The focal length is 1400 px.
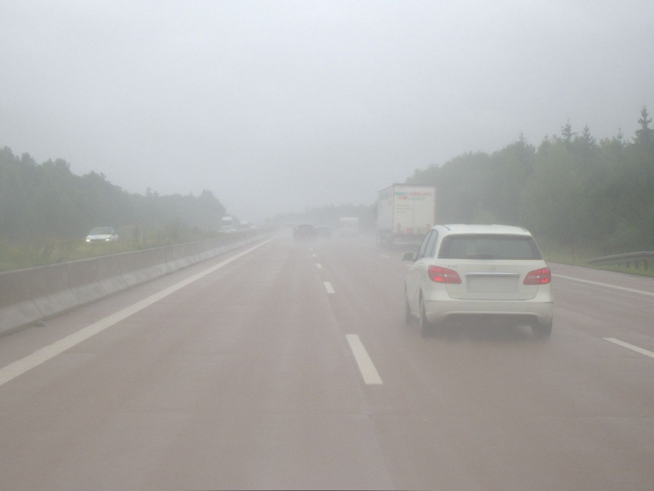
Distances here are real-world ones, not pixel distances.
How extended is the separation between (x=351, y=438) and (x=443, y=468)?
58.6 inches

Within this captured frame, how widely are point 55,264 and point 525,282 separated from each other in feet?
29.6

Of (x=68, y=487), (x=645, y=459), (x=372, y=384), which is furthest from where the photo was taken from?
(x=372, y=384)

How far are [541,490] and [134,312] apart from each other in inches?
634

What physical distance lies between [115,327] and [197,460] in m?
11.4

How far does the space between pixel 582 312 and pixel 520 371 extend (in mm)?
1053

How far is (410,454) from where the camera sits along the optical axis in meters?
9.32

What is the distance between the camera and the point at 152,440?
33.3 feet

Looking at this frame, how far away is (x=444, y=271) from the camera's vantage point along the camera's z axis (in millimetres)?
17319

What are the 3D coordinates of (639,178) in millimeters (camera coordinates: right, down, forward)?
(10814, -2315, 48692)

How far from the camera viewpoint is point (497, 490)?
26.3ft

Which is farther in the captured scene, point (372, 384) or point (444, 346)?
point (444, 346)

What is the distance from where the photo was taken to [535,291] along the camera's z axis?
670 inches

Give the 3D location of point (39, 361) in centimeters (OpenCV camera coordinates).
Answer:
(-318, 127, 1544)

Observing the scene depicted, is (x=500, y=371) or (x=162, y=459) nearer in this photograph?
(x=162, y=459)

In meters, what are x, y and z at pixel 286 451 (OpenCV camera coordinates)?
(-0.28, 1.40, 9.63)

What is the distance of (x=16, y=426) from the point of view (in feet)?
34.3

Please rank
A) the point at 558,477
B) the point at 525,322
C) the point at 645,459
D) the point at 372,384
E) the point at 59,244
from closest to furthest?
the point at 558,477 → the point at 645,459 → the point at 372,384 → the point at 525,322 → the point at 59,244

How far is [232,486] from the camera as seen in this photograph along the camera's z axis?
27.1ft

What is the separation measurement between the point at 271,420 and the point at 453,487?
8.66ft

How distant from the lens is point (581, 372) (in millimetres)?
16996

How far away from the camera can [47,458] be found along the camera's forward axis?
8983mm

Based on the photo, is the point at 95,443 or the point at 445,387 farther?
the point at 445,387
